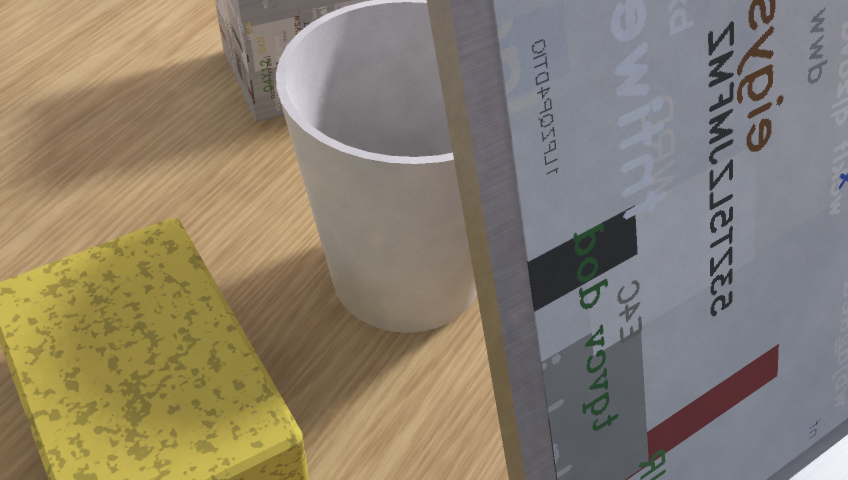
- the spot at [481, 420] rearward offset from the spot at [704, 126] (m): 0.115
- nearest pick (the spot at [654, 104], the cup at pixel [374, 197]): spot at [654, 104]
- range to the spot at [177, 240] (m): 0.324
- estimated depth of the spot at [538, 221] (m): 0.191
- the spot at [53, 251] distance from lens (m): 0.372
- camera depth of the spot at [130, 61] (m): 0.459
